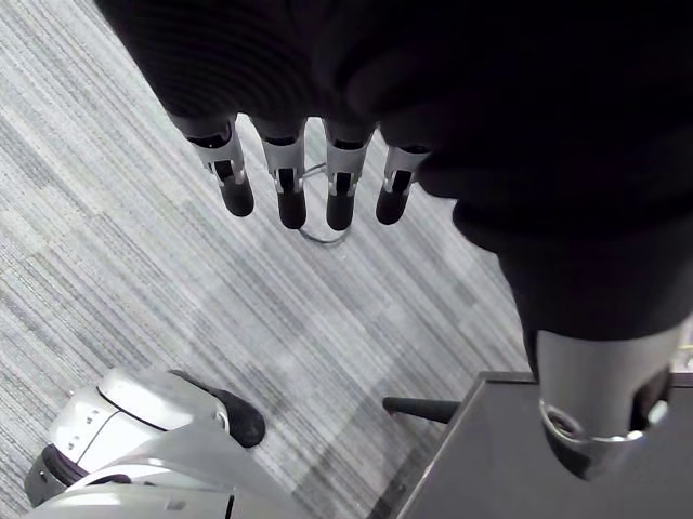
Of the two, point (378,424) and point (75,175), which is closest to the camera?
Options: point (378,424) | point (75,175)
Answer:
point (75,175)
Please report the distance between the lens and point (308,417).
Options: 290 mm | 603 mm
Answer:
603 mm
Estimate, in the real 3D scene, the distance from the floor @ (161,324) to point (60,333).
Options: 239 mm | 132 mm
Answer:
132 mm
